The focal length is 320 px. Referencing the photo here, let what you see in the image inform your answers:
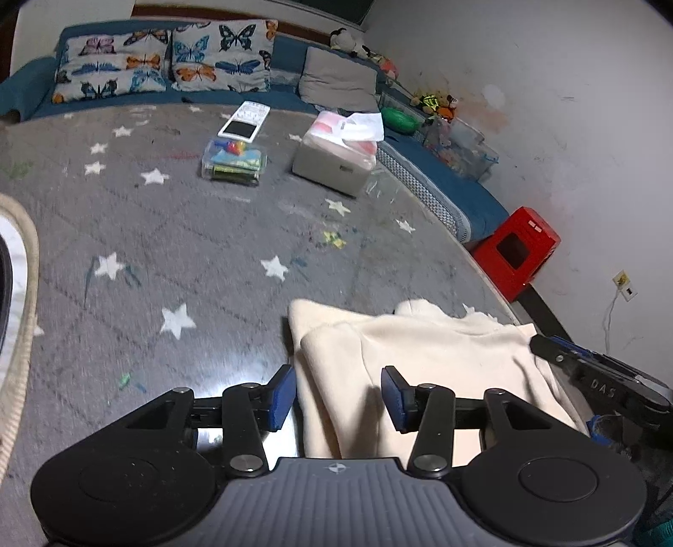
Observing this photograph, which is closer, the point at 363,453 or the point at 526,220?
the point at 363,453

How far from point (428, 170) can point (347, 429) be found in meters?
1.633

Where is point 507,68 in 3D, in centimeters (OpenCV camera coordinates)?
(112.5, -139.5, 154.8)

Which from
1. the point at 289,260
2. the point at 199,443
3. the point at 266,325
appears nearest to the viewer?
the point at 199,443

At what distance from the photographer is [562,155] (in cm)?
143.0

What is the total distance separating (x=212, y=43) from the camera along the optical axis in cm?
128.5

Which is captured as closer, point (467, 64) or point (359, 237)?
point (359, 237)

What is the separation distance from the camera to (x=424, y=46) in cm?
198.1

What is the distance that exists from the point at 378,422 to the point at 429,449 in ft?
0.320

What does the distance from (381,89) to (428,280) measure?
2324 millimetres

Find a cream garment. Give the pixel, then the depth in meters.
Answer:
[422,358], 0.208 meters

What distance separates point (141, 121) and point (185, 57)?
1.441 meters

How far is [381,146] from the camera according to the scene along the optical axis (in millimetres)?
1586

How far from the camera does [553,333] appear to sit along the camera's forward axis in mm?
1635

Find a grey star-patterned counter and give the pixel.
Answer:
[167, 235]

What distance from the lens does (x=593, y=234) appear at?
1365 mm

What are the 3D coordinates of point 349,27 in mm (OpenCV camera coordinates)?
(117, -2316, 2290)

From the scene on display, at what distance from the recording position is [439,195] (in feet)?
4.570

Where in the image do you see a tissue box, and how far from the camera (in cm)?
[335, 161], 33.5 cm

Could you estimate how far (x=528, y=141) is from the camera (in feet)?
5.215
